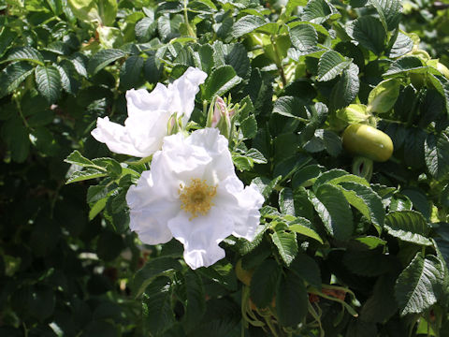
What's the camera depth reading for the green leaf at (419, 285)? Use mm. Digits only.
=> 473
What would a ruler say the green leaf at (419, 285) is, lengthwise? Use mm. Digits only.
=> 36
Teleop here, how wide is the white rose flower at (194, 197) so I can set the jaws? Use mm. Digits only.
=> 60
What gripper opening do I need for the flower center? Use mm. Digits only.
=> 19
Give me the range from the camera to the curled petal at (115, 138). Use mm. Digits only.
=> 444
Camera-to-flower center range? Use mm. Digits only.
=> 445
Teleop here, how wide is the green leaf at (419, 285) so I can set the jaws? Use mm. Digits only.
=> 24
